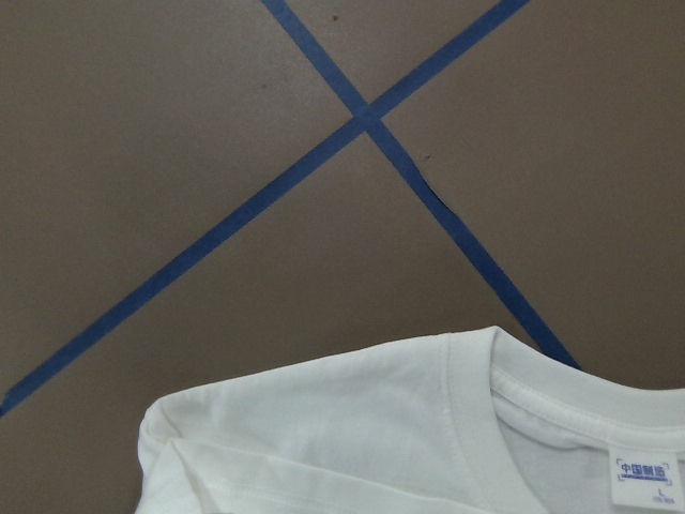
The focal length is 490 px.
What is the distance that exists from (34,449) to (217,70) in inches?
9.14

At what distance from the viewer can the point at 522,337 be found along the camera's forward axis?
9.66 inches

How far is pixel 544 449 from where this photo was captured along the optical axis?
0.758ft

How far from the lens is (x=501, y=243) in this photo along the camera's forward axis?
0.25 meters

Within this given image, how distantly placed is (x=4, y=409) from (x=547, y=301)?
0.30 m

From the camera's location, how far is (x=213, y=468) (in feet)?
0.82

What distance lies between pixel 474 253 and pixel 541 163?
0.189ft

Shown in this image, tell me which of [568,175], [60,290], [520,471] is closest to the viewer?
[520,471]

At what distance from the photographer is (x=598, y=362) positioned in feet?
0.79

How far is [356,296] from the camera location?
25.8 cm

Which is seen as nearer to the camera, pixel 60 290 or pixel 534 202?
pixel 534 202

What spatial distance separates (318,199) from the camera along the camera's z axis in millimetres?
266

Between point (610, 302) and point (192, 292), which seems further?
point (192, 292)

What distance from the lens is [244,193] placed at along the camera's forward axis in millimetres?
272

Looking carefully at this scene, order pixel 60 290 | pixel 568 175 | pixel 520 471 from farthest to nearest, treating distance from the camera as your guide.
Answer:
pixel 60 290, pixel 568 175, pixel 520 471

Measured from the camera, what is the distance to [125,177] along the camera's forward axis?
0.920 ft

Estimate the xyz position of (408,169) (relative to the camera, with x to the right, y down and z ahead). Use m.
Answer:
(0.034, -0.045, 0.262)

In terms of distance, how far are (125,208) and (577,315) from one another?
0.25 meters

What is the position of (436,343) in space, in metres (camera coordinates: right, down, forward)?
(0.043, 0.041, 0.230)

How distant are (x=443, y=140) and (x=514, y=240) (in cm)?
6.4

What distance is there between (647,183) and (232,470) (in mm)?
252

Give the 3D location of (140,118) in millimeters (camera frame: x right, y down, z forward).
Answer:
(-117, -79, 284)
